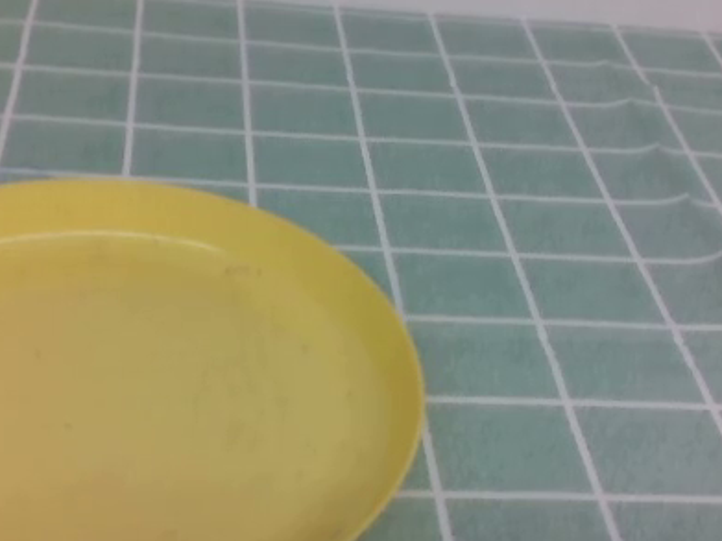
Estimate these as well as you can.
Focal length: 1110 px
Prompt: I want the one farther from the camera, the surface at <168, 261> or the yellow plate at <78, 412>.
Response: The surface at <168, 261>.

Prompt: Let me know the depth of the surface at <137, 41>. Report lengths in cm. Round it.
Response: Approx. 51 centimetres.

Prompt: depth from camera for the surface at <263, 113>
Report lengths in cm. Round it.
Response: Approx. 48 centimetres.

Prompt: Next, the distance between the yellow plate at <78, 412> and the surface at <252, 76>. Report lengths in cm. Round it.
Response: Approx. 22 centimetres.

